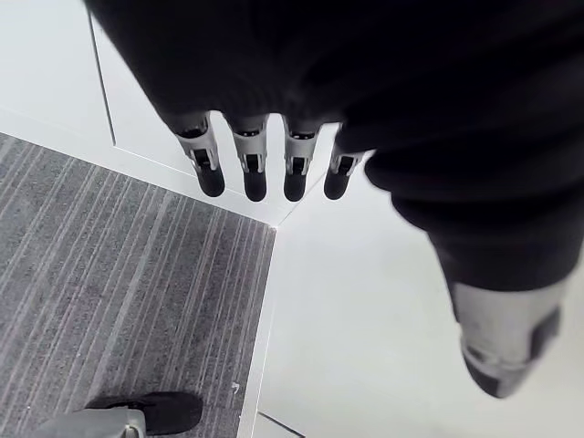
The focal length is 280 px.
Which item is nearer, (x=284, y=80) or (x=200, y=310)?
(x=284, y=80)

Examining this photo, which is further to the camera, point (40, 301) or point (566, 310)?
point (40, 301)

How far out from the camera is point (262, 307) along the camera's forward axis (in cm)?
66.2

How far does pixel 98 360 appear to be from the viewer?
512 millimetres

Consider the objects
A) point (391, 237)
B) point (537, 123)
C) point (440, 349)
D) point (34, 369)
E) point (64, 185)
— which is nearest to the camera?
point (537, 123)

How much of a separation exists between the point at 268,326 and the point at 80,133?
0.54 m

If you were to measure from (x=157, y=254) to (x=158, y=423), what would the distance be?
1.055 feet

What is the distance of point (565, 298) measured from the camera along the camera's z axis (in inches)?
7.58

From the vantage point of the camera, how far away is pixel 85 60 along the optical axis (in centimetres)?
38.2

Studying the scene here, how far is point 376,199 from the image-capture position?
424 mm

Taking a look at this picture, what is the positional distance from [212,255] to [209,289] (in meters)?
0.08

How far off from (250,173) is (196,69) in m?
0.13

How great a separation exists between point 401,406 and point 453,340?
87mm

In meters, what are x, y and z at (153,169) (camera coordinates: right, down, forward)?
(-0.320, -0.122, 0.614)

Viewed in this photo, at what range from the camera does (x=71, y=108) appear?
0.47 metres

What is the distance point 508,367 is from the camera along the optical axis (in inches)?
6.08

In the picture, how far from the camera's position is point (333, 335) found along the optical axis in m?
0.41

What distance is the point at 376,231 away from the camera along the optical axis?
1.315 feet

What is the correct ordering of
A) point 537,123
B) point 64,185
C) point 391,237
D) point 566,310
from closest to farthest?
point 537,123, point 566,310, point 391,237, point 64,185

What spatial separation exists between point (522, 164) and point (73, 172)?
0.77 meters

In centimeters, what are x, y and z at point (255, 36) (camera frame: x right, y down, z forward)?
(-1.0, -4.1, 6.1)

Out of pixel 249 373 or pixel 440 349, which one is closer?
pixel 440 349

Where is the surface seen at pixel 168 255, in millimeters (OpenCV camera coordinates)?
(-294, 71, 627)
